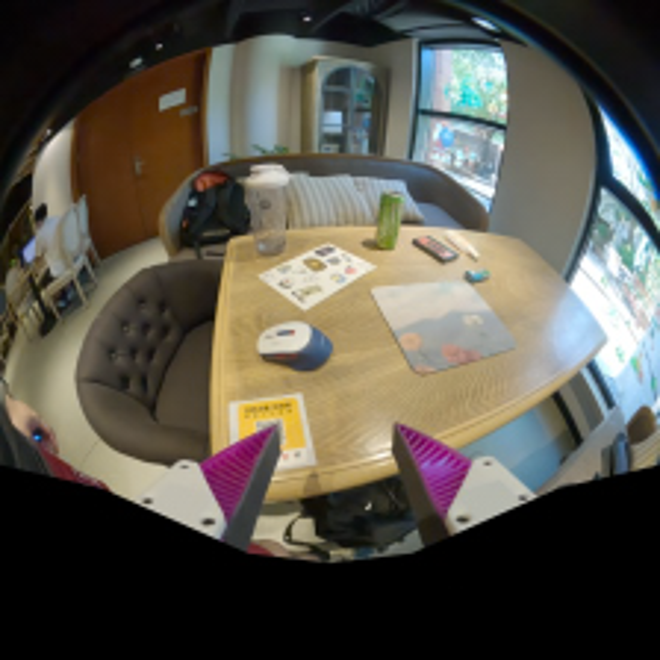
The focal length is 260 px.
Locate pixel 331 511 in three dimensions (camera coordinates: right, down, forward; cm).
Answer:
(0.3, 56.6, 65.6)

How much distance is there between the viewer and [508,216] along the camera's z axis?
120.7 cm

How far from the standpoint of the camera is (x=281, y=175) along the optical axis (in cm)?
47.0

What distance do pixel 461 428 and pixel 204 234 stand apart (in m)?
1.273

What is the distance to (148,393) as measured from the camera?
0.570 m

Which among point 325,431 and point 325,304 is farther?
point 325,304

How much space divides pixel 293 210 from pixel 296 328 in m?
1.048

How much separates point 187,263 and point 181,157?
8.444 feet

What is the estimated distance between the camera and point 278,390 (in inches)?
13.57

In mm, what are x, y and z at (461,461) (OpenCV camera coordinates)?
(61, 61, 97)

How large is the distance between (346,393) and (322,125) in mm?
2755

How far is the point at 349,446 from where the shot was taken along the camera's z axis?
29.2cm

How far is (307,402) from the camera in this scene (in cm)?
33.4

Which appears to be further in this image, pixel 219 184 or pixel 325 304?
pixel 219 184

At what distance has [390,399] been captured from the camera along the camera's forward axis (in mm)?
340

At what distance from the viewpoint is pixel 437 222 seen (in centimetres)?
134.5

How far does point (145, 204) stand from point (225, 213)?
89.17 inches

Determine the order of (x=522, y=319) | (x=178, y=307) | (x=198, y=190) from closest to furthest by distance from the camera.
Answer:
(x=522, y=319), (x=178, y=307), (x=198, y=190)

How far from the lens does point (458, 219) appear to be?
142.5 cm

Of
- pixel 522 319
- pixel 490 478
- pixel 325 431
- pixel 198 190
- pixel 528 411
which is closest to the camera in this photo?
pixel 490 478

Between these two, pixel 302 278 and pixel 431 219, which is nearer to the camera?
pixel 302 278

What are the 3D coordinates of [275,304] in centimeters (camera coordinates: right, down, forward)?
(-10.2, -4.5, 46.9)

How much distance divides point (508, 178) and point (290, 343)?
5.544 feet
